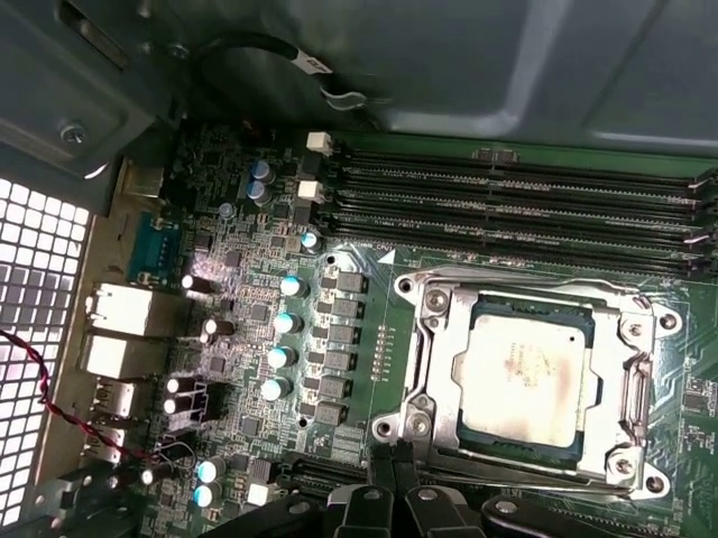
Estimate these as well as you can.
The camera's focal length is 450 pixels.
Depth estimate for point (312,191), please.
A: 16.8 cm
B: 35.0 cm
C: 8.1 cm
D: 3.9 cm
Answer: A
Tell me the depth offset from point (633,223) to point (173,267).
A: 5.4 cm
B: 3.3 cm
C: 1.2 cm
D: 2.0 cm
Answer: B
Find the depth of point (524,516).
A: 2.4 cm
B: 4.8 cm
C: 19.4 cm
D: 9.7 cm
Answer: D
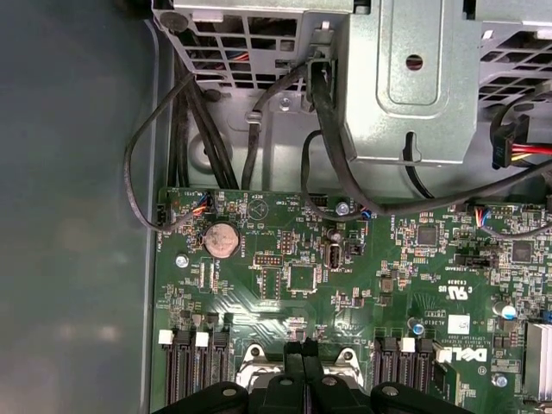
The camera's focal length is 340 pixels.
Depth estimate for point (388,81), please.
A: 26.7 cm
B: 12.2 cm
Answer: B
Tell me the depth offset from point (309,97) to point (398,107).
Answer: -2.7 cm
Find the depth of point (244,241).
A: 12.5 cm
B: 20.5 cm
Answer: B
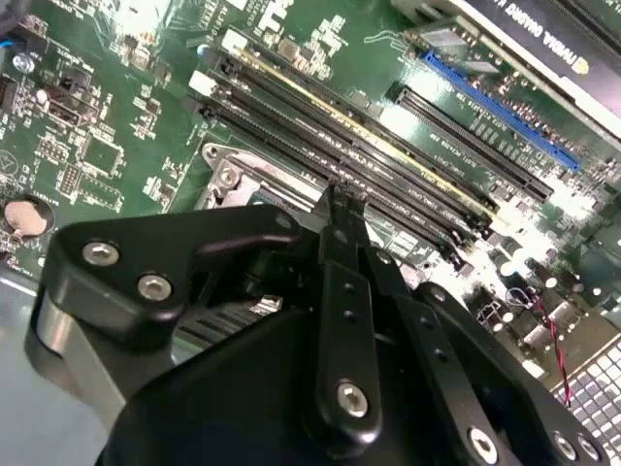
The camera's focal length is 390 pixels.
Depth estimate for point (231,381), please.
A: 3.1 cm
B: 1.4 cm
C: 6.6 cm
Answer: C
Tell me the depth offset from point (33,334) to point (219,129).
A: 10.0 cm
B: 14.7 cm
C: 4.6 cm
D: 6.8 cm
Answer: A
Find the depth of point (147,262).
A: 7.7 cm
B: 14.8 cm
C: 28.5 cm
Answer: A
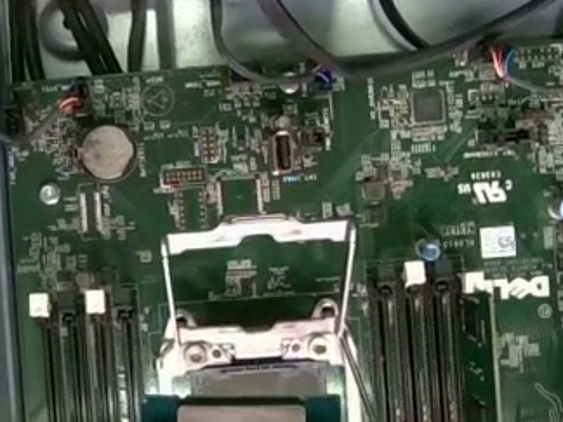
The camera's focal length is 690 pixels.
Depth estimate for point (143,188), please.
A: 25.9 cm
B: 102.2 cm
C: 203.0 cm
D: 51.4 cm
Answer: A
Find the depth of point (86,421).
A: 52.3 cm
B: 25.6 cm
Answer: B
